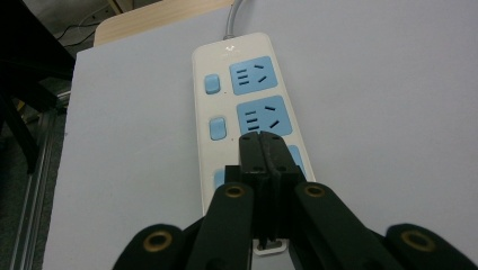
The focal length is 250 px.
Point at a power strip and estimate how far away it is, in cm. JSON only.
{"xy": [248, 107], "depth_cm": 17.8}
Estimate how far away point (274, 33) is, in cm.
25.7
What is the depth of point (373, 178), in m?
0.168
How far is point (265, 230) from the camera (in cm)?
7.8
